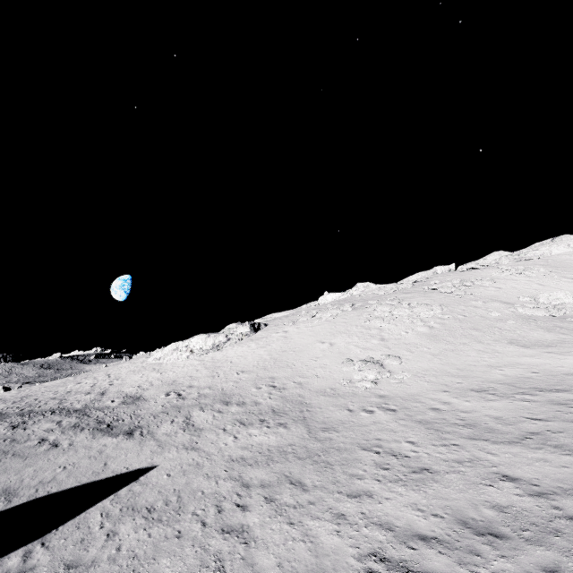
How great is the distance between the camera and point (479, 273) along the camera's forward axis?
137 ft

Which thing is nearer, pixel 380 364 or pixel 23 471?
pixel 23 471

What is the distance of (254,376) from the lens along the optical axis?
2405 centimetres

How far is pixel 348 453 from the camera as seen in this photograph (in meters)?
11.9

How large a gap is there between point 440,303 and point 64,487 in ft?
108

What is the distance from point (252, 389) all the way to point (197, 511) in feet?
38.4

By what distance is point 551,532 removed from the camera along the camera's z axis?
6828mm

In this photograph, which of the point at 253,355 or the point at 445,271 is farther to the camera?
the point at 445,271

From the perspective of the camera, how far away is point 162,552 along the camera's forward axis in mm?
8016

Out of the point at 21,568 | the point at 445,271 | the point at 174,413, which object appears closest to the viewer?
the point at 21,568

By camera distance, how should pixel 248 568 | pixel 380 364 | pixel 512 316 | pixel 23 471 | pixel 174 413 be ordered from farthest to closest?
pixel 512 316 > pixel 380 364 > pixel 174 413 > pixel 23 471 > pixel 248 568

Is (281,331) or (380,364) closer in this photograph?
(380,364)

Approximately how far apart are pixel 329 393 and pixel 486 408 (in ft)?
27.7

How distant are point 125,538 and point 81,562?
109 centimetres

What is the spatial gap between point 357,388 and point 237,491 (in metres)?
10.4

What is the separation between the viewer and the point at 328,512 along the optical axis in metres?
8.73

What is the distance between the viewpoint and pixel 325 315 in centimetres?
3634

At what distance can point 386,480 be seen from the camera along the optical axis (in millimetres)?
9797

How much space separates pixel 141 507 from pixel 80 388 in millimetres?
27682

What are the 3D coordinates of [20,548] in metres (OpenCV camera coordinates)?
(-8.09, 7.96, 8.70)

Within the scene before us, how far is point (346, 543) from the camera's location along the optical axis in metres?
7.52

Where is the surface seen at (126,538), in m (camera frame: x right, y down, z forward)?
(-4.85, 7.65, 8.70)

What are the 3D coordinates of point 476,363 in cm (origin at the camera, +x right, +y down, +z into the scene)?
(1269, 517, 1911)
